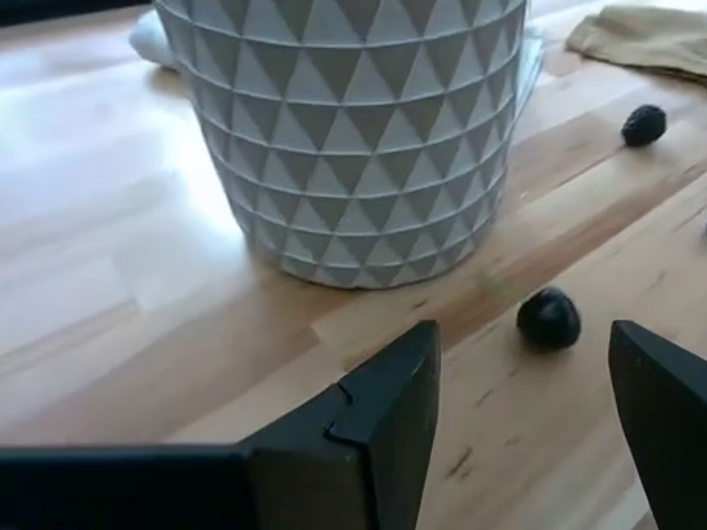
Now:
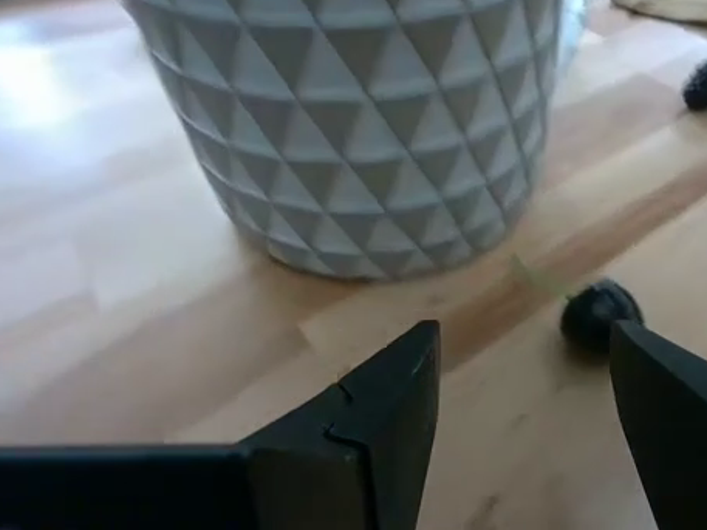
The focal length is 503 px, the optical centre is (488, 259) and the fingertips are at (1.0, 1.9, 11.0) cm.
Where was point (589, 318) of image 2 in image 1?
[539, 319]
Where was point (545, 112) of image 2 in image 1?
[506, 149]
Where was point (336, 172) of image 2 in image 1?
[345, 206]
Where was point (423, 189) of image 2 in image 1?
[411, 218]
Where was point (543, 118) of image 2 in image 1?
[505, 155]
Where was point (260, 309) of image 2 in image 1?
[274, 314]
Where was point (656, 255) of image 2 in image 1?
[595, 269]
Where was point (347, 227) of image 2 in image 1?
[350, 247]
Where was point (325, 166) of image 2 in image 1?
[337, 201]
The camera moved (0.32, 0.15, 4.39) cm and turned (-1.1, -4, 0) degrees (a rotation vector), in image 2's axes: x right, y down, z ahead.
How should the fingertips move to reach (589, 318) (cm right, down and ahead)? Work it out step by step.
Same point in image 1: (539, 319)
Lens distortion: small, but the shift is too small to rely on once the turn is undone
Depth ≈ 14.6 cm
Right of the camera = (x - centre x) × depth / focal length = (589 - 488) × 14.6 / 503 = 2.9 cm
Down from the camera = (y - centre y) × depth / focal length = (318 - 259) × 14.6 / 503 = 1.7 cm
From the fingertips = (right, down, depth) - fingertips = (2.9, 1.7, 14.6) - (1.0, 1.9, 11.0) = (1.9, -0.2, 3.6) cm
Between the fingers? no
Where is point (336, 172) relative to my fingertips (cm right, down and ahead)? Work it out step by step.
Same point in image 1: (345, 206)
Lens distortion: small
With the camera's turn undone = (345, 206) rotated by (1.1, 4, 0) degrees = (382, 197)
Parallax in x = 382 - 336 = 46 px
Pixels from centre = 382 - 488 = -106 px
Depth = (focal length × move right - pixels from centre × move ahead) / parallax = (503 × 0.32 - (-106) × 4.39) / 46 = (160.96 - (-465.34)) / 46 = 626.3 / 46 = 13.6 cm
Right of the camera = (x - centre x) × depth / focal length = (336 - 488) × 13.6 / 503 = -4.1 cm
Down from the camera = (y - centre y) × depth / focal length = (172 - 259) × 13.6 / 503 = -2.4 cm
From the fingertips = (right, down, depth) - fingertips = (-4.1, -2.4, 13.6) - (1.0, 1.9, 11.0) = (-5.1, -4.3, 2.6) cm
Between the fingers? no
